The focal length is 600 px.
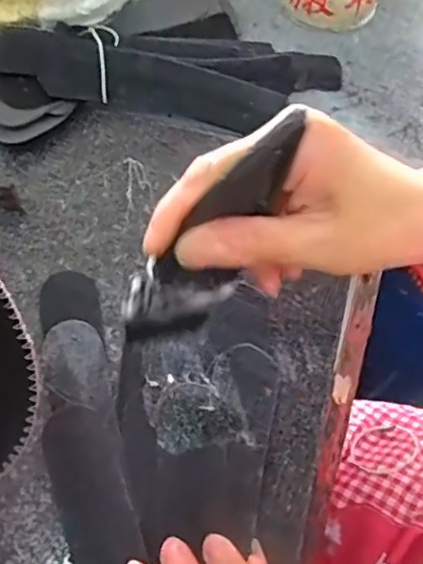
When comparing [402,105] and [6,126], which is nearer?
[6,126]

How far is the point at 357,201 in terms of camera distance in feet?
0.817

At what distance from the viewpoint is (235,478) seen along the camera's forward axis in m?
0.301

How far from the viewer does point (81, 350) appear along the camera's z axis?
328 mm

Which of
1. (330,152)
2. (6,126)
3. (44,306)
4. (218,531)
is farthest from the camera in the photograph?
(6,126)

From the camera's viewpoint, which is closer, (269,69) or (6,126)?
(6,126)

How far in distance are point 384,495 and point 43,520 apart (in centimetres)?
23.2

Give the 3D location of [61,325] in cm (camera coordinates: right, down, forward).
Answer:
(-8.6, 2.5, 33.6)

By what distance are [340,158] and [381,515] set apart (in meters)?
0.266

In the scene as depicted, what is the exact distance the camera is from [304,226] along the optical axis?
0.813ft

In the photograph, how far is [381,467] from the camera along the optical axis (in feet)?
1.389

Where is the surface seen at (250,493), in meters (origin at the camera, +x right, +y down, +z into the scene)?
(0.019, 0.106, 0.300)

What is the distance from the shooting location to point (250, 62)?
0.426 m

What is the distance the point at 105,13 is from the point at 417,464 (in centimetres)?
37.0

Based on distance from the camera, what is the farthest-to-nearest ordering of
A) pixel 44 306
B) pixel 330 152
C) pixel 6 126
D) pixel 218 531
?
pixel 6 126
pixel 44 306
pixel 218 531
pixel 330 152

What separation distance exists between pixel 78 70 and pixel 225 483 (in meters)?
0.280

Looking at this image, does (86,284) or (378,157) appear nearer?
(378,157)

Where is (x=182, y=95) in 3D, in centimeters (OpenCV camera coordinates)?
(-2.1, -12.6, 41.5)

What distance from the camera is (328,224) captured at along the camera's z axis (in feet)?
0.815

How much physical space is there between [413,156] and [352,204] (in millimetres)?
188

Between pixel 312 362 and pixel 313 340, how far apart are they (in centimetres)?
1.3

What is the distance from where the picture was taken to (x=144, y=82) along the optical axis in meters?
0.411

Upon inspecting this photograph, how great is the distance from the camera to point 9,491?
297 mm
